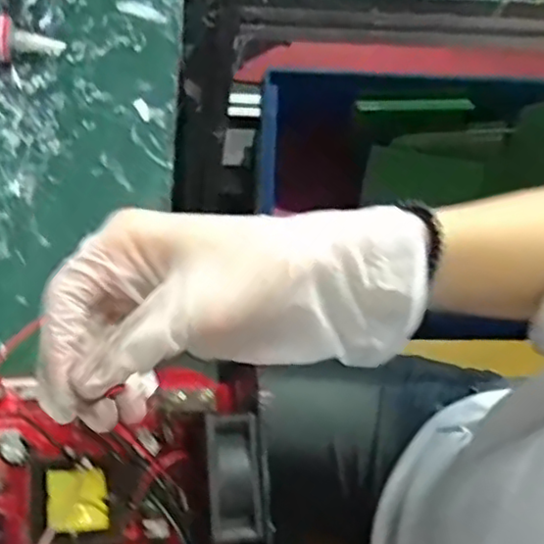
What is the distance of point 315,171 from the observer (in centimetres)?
100.3

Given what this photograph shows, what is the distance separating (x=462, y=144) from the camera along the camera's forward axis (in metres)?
0.99

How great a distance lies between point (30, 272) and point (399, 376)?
0.34 metres

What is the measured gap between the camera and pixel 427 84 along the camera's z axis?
3.212 feet

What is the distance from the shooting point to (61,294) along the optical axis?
0.724ft

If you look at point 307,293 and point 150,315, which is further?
point 307,293

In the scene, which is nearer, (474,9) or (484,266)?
(484,266)

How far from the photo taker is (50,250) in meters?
0.36

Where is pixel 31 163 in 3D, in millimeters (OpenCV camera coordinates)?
(-144, -64, 374)

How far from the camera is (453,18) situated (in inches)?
18.39

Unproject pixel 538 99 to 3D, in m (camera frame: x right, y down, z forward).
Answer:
(0.355, -0.227, 0.981)

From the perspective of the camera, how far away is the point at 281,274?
24.4cm

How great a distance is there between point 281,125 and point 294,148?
3.8 centimetres

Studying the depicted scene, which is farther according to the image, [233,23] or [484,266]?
[233,23]

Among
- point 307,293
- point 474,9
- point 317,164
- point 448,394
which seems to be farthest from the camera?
point 317,164

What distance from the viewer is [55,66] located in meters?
0.40

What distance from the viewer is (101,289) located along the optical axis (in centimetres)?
23.1

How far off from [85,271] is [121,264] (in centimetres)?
1.4

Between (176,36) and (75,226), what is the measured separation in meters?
0.14

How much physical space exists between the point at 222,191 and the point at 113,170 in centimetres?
74.8

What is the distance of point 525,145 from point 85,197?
781 mm

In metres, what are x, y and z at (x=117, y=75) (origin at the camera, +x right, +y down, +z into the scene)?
(-0.097, -0.119, 0.401)

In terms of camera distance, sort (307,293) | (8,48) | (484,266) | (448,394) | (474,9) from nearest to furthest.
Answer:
(307,293) → (484,266) → (8,48) → (474,9) → (448,394)
